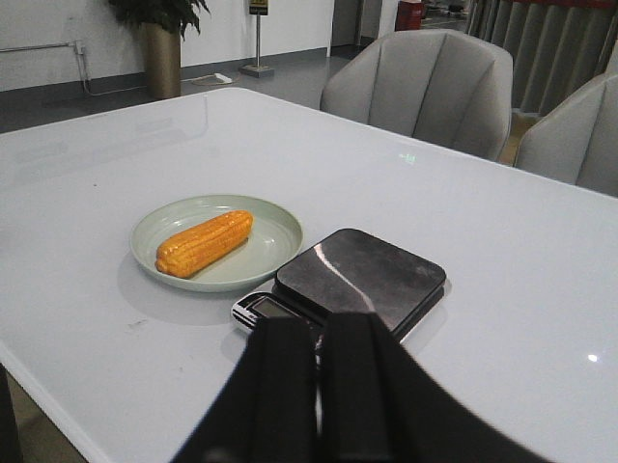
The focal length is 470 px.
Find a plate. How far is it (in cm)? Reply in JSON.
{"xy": [275, 236], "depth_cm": 59.1}
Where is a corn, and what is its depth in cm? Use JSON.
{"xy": [194, 248], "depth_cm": 50.3}
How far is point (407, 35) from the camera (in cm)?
124.6
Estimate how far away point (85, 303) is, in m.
0.480
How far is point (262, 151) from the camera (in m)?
0.864
